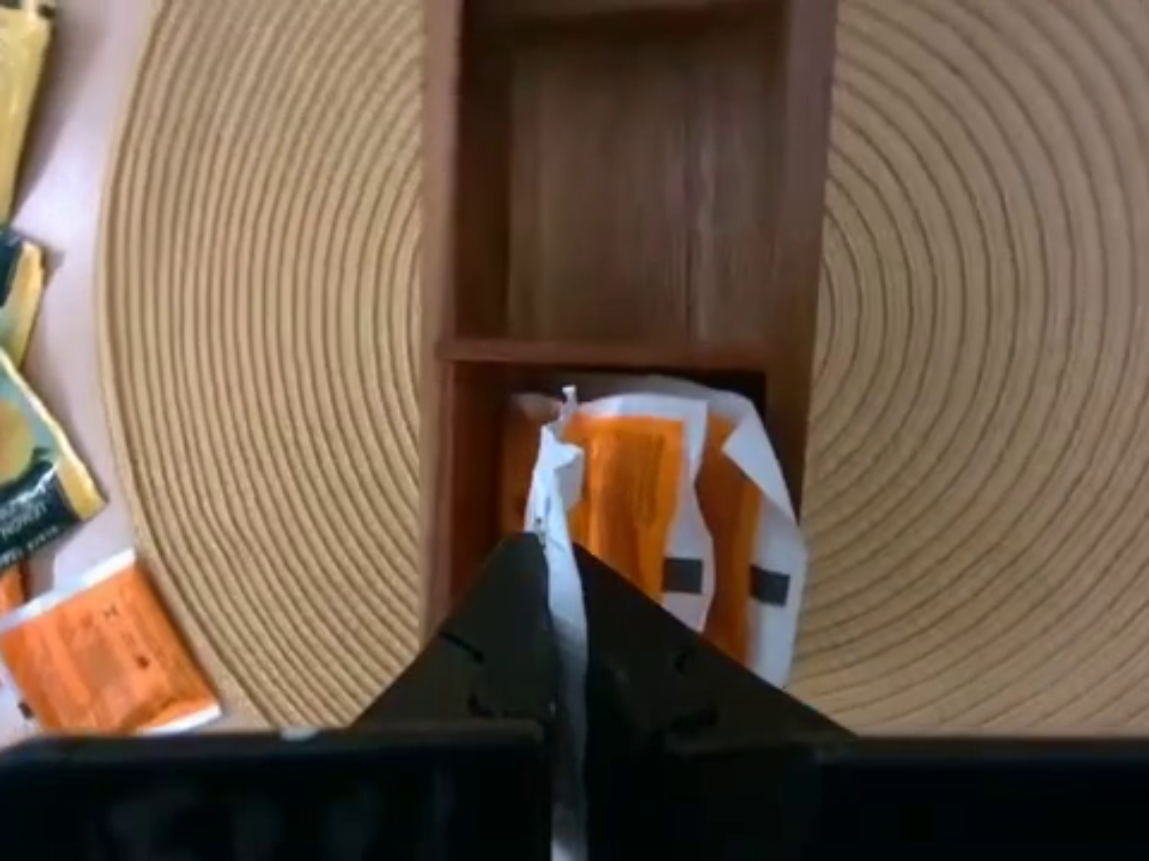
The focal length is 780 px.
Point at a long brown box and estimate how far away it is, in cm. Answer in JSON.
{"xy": [549, 288], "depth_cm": 18.5}
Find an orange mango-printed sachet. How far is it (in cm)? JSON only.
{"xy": [84, 649], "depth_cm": 26.7}
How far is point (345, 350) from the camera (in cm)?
22.6
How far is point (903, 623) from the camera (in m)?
0.19
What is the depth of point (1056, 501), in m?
0.17
